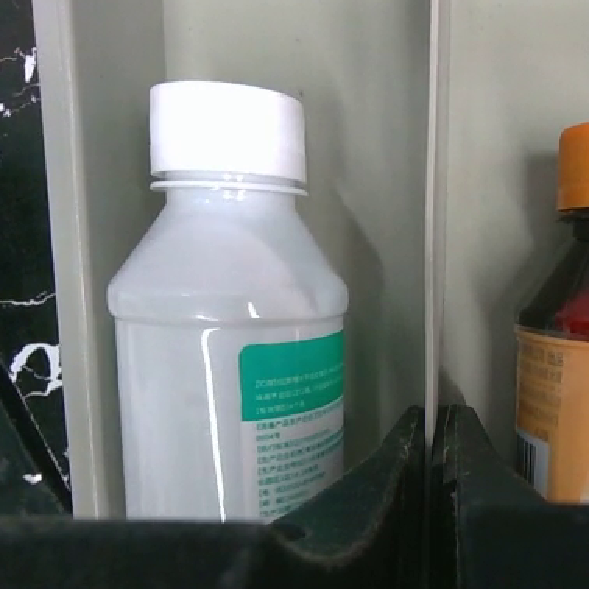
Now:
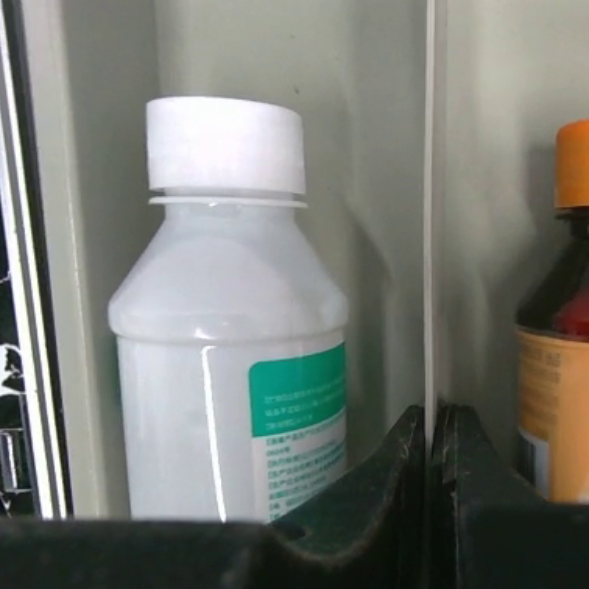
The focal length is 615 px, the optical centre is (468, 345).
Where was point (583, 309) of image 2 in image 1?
moved
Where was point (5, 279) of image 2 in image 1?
[55, 293]
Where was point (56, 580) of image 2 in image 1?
on the gripper
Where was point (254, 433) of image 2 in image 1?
moved
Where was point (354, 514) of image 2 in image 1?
on the gripper
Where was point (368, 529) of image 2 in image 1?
on the gripper
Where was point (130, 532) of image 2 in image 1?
on the gripper
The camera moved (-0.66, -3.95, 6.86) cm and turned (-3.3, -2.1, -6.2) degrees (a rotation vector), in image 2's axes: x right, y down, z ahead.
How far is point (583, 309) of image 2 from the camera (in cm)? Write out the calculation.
In image 1: it moved, so can't triangulate
Estimated depth ≈ 11.0 cm
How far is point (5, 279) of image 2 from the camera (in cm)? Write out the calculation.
In image 1: (55, 293)
Lens distortion: too large to triangulate
Estimated depth ≈ 24.1 cm
